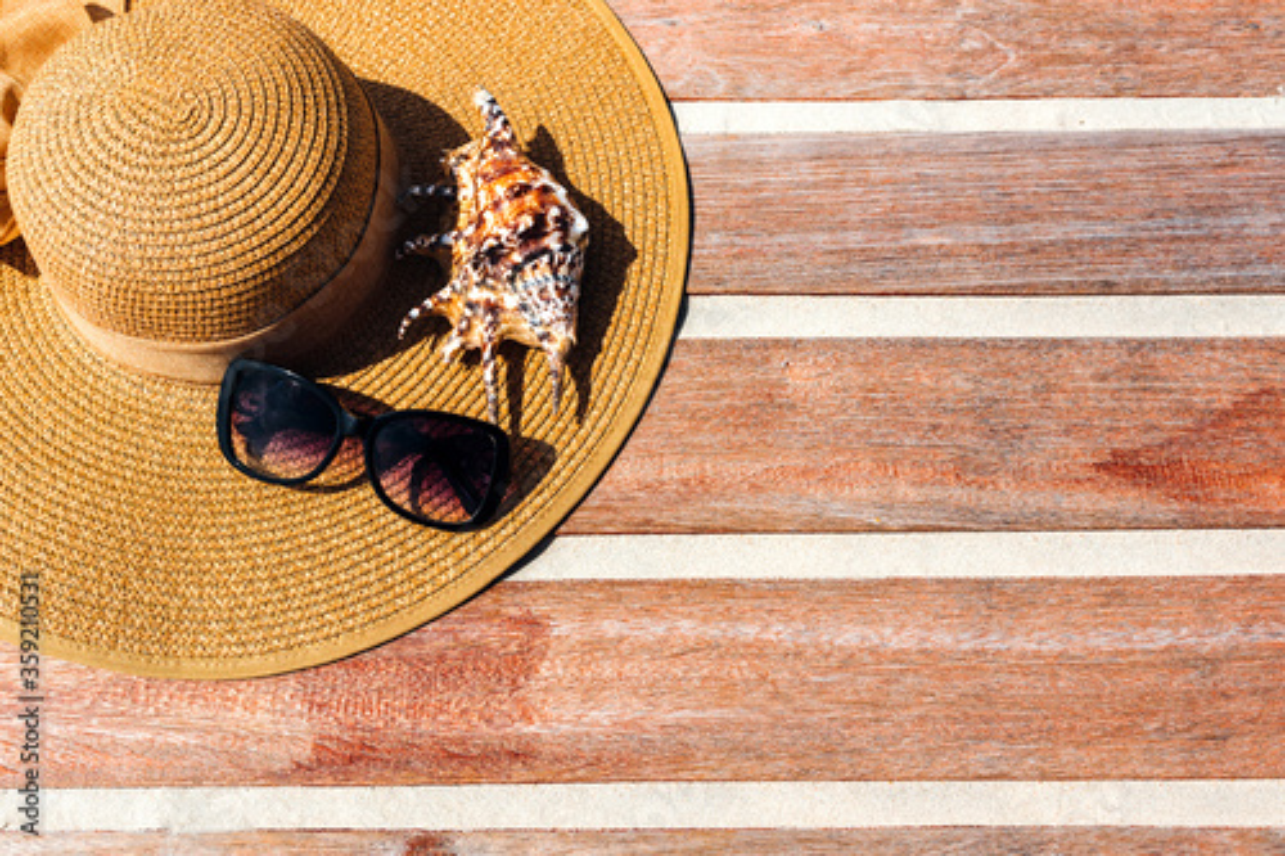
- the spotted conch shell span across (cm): 8.7
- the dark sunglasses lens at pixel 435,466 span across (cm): 6.4
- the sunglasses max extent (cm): 14.5
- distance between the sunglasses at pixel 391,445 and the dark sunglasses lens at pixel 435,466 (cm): 2.3
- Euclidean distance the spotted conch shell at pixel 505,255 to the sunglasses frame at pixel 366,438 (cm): 11.2
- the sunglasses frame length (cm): 14.5
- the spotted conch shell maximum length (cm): 15.4
